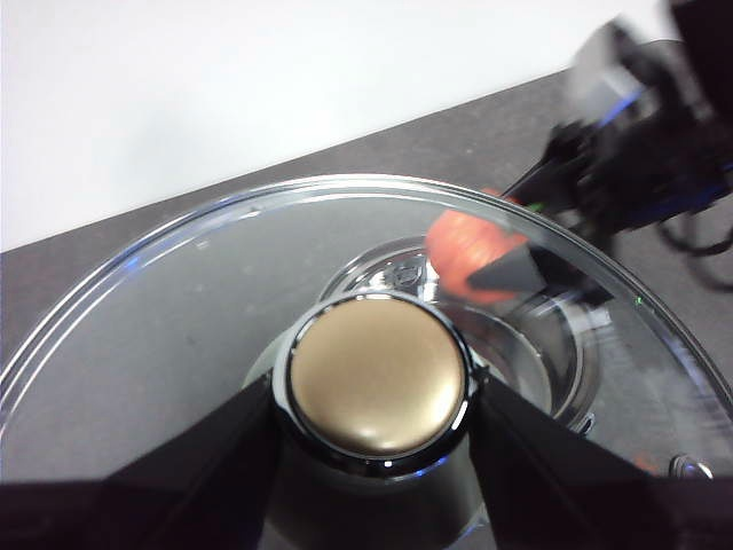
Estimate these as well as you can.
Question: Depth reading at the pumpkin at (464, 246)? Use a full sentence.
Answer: The pumpkin at (464, 246) is at a depth of 217 millimetres.

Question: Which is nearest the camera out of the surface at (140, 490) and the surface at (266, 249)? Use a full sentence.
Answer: In this photo, of the surface at (140, 490) and the surface at (266, 249), the one closer to the camera is the surface at (140, 490).

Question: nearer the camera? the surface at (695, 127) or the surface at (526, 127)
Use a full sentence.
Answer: Looking at the surface at (695, 127) and the surface at (526, 127), what sits nearer the lens is the surface at (695, 127).

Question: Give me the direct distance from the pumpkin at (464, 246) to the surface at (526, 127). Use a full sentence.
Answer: In the real scene, the pumpkin at (464, 246) and the surface at (526, 127) are separated by 759 millimetres, point to point.

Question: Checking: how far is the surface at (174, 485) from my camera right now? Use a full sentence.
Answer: The range from the camera to the surface at (174, 485) is 77 millimetres.

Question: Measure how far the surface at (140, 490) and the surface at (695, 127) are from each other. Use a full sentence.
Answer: The estimated distance from the surface at (695, 127) to the surface at (140, 490) is 263 millimetres.

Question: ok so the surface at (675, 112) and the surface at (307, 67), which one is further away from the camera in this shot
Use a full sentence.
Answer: Of the surface at (675, 112) and the surface at (307, 67), the more remote from the camera is the surface at (307, 67).

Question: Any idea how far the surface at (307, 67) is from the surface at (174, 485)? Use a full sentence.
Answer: The segment joining the surface at (307, 67) and the surface at (174, 485) has a length of 789 millimetres.

